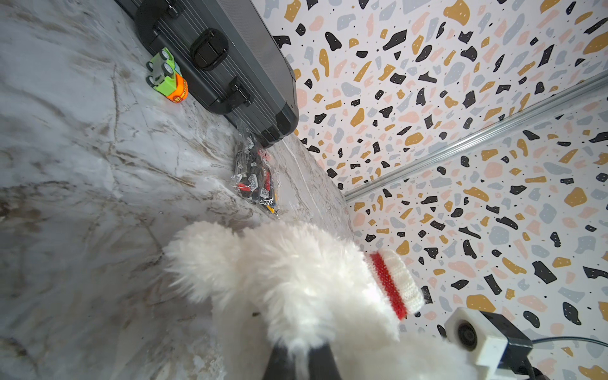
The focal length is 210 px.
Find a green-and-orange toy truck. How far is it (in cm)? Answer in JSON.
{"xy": [165, 79], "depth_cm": 24.7}
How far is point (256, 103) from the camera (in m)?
0.340
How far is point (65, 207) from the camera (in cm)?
15.1
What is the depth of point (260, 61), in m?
0.313
